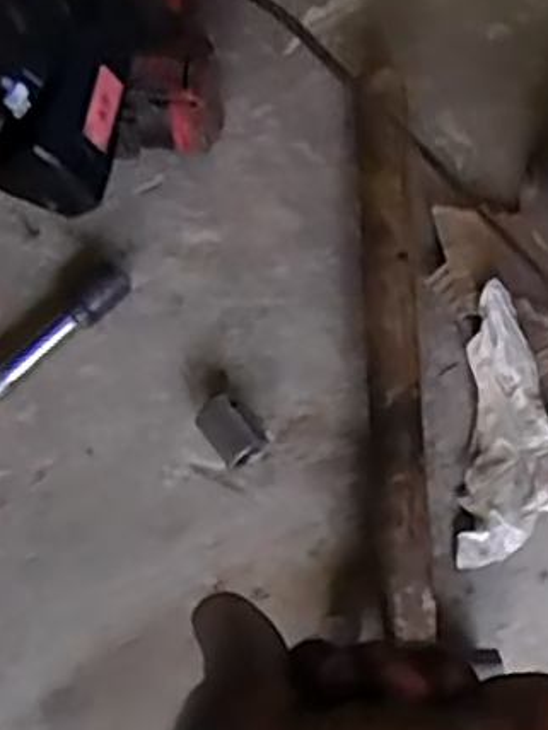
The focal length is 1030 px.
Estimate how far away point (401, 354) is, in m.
0.62
